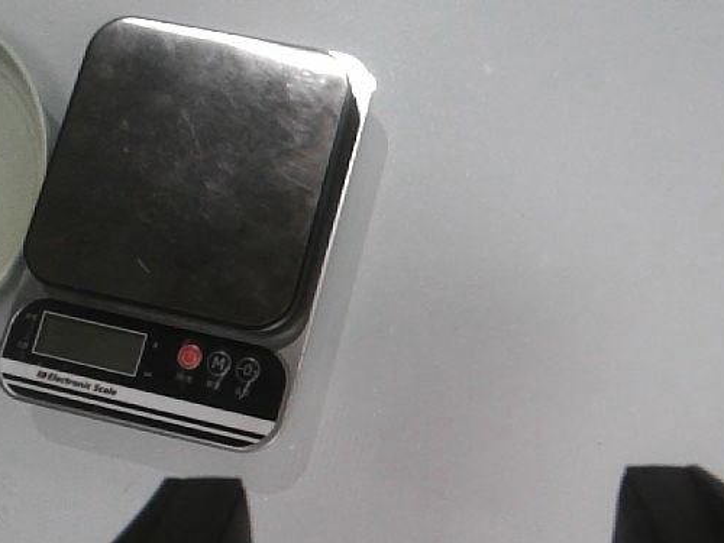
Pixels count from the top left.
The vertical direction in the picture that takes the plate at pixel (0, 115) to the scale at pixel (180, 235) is down.
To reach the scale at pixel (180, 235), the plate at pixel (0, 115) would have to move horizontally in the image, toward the right.
